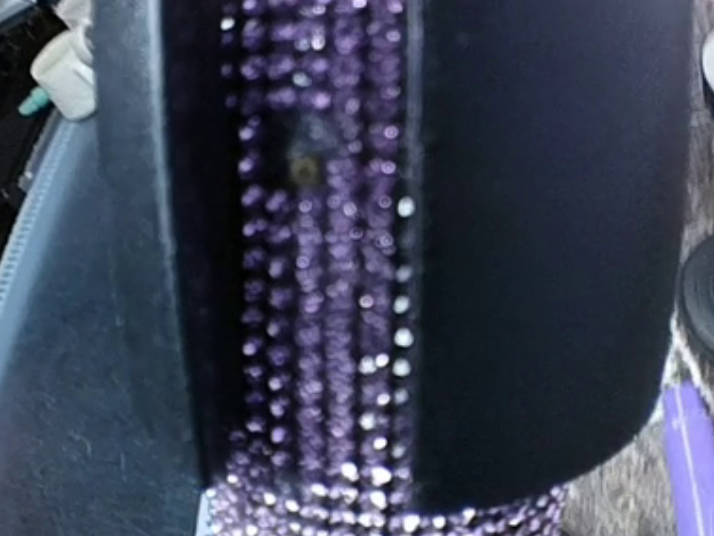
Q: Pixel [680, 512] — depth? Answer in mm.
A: 308 mm.
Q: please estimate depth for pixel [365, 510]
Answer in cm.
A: 5.3 cm.
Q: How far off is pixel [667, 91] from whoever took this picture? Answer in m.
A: 0.049 m.
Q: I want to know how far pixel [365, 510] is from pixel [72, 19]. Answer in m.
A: 0.797 m.
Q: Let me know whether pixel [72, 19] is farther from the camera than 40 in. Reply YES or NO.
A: NO.
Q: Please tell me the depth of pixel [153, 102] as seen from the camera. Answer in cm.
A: 4.3 cm.
